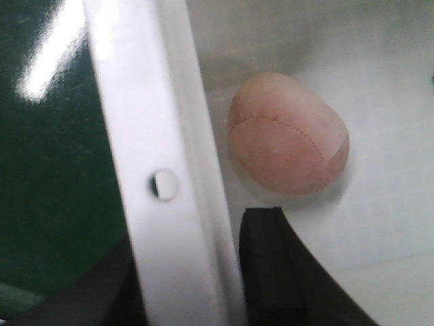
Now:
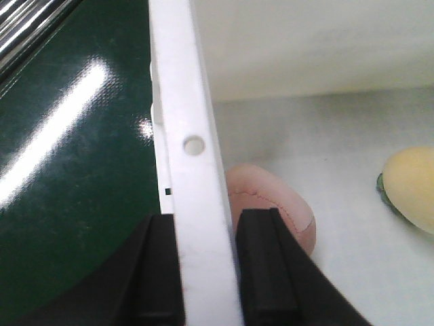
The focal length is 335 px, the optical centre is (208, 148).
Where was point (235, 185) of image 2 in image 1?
[252, 107]
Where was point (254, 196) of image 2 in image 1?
[274, 122]
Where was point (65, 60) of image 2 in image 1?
out of view
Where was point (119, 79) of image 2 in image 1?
out of view
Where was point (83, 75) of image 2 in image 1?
out of view
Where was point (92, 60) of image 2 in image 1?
out of view
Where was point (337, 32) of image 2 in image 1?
out of view
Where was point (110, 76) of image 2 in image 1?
out of view
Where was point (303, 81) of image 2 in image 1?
out of view
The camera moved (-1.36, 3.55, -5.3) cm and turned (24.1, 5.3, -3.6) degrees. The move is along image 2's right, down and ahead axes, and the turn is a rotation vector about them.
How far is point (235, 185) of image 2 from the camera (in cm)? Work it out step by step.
Match in image 1: (252, 107)
Lens distortion: small
With the camera's turn undone = (252, 107) rotated by (-24.1, -5.3, 3.6) degrees = (219, 253)
Shift in y = 253 − 185 = 68 px
Pixels from centre = 253 − 148 = 105 px
Depth = (focal length × move down − pixels from centre × move ahead) ÷ shift = (335 × 3.55 − 105 × (-5.3)) ÷ 68 = (1189.25 − (-556.5)) ÷ 68 = 1745.75 ÷ 68 = 25.7 cm
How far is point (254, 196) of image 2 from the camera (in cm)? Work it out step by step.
Match in image 1: (274, 122)
Lens distortion: small
With the camera's turn undone = (274, 122) rotated by (-24.1, -5.3, 3.6) degrees = (242, 271)
Shift in y = 271 − 196 = 75 px
Pixels from centre = 271 − 148 = 123 px
Depth = (focal length × move down − pixels from centre × move ahead) ÷ shift = (335 × 3.55 − 123 × (-5.3)) ÷ 75 = (1189.25 − (-651.9)) ÷ 75 = 1841.15 ÷ 75 = 24.5 cm
